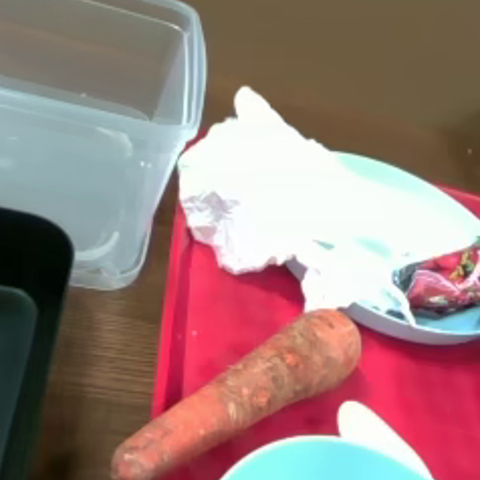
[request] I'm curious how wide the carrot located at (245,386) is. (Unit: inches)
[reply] 1.0 inches
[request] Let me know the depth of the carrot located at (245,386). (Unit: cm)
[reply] 27.4 centimeters
